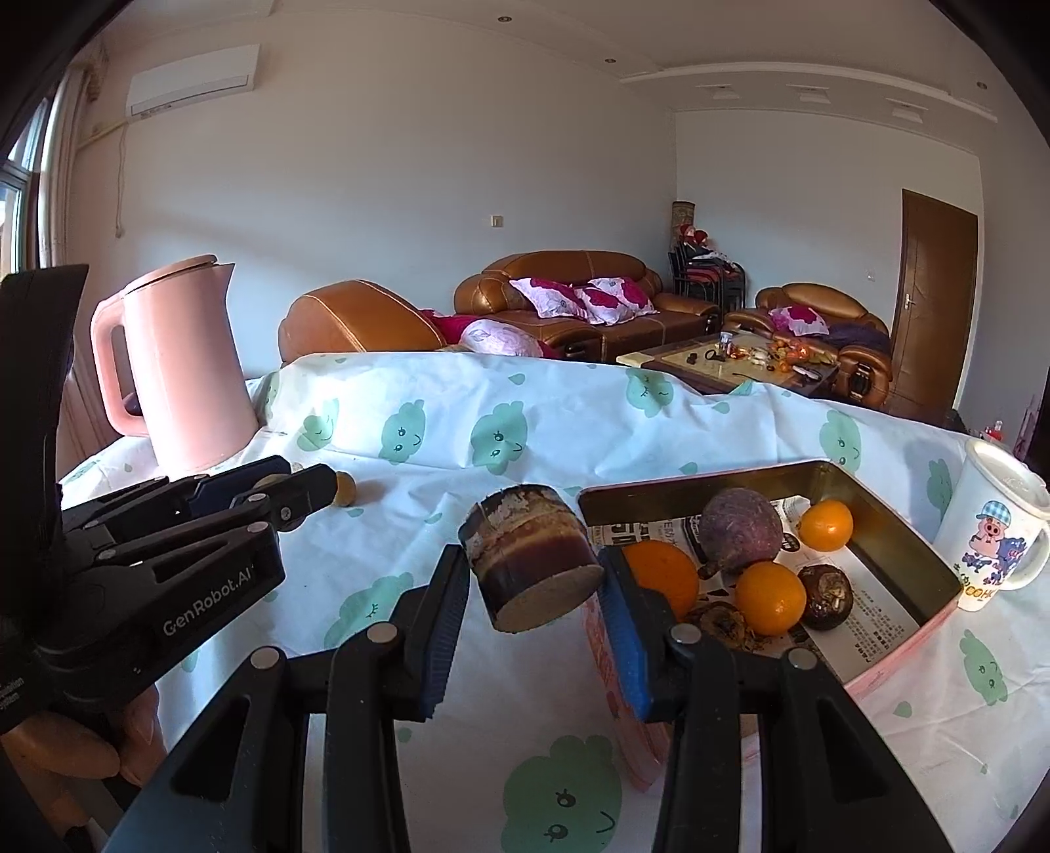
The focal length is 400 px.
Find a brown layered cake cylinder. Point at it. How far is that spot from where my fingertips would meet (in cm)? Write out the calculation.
Where the fingertips would meet: pixel (532, 563), depth ≈ 12.9 cm
Brown layered cake cylinder: pixel (530, 555), depth ≈ 9.8 cm
Forward = object depth − fingertip depth = 9.8 − 12.9 = -3.1 cm
Right of the fingertips ≈ -0.1 cm
Down from the fingertips ≈ -1.1 cm
Distance = √(forward² + right² + down²) = √((-3.1)² + (-0.1)² + (-1.1)²) = 3.3 cm
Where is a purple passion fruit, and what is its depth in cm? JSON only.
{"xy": [740, 525], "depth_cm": 18.6}
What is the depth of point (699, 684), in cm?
6.1
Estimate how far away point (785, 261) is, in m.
3.153
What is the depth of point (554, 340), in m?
2.038
